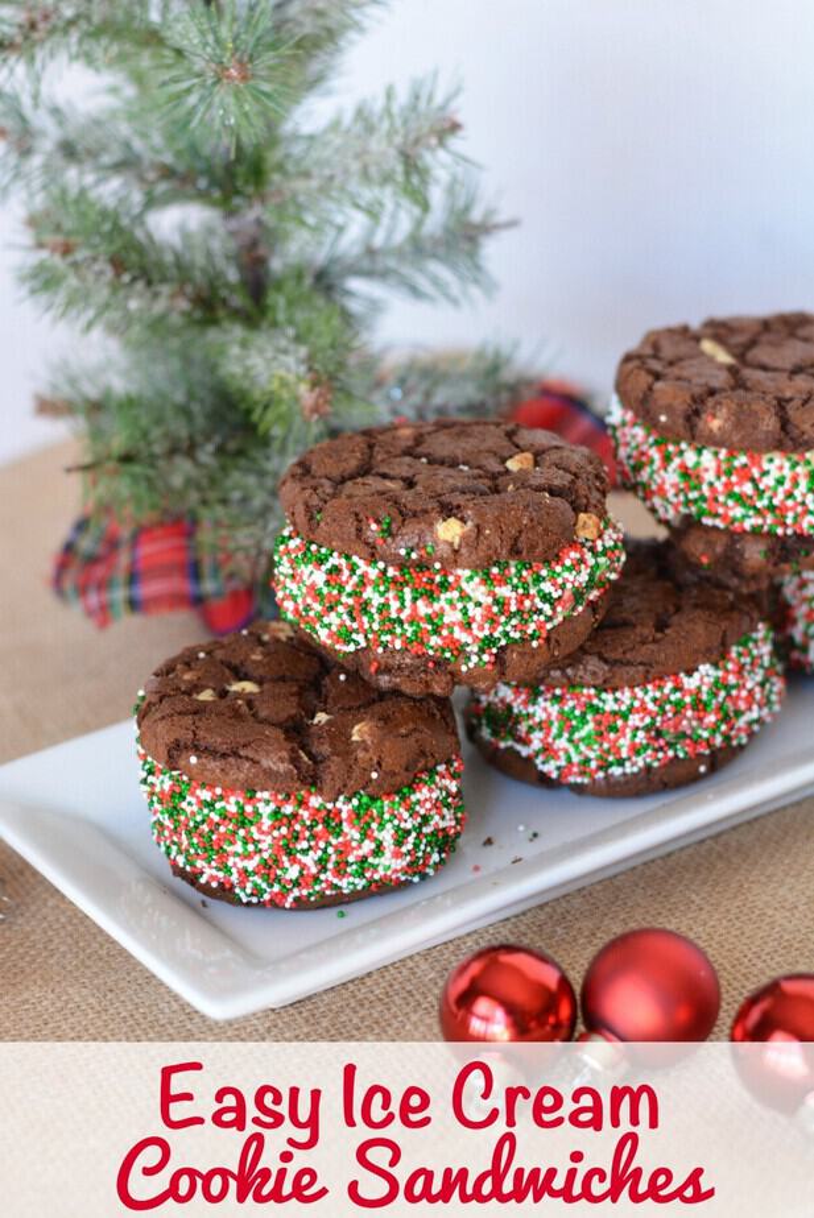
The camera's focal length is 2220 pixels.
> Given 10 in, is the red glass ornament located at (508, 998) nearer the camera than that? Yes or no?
no
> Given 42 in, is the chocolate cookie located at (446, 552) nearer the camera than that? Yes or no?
yes
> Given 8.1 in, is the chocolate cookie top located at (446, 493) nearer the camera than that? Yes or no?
no
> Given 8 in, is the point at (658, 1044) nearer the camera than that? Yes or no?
no
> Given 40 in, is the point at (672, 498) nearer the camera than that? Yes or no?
yes
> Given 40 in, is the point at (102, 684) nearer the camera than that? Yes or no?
yes
